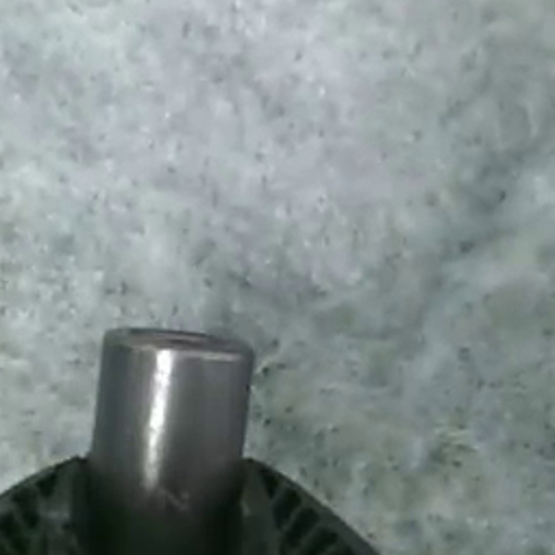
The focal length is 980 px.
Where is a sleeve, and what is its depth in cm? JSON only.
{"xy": [170, 432], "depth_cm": 12.0}
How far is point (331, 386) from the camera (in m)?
0.14
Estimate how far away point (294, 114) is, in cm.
14.3
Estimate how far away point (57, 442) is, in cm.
14.0
